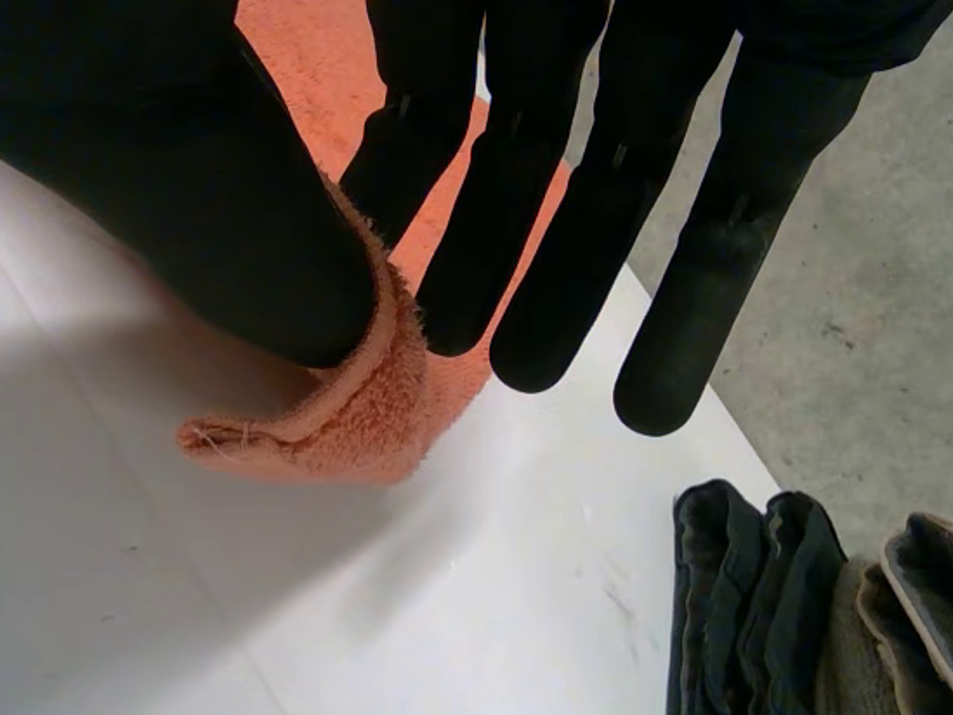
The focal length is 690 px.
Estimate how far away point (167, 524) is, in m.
0.150
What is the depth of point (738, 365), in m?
0.603
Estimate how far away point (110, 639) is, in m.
0.129
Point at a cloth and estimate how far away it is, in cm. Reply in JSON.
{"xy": [754, 577], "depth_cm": 30.3}
